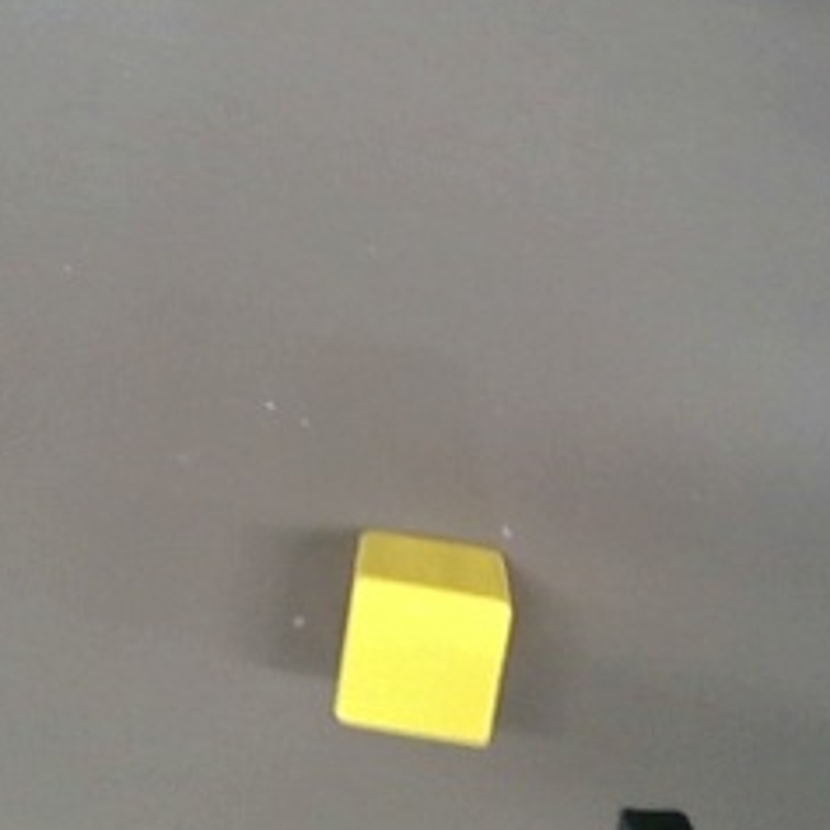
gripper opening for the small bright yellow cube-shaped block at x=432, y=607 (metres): 0.048
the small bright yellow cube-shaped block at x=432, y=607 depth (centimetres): 41.5
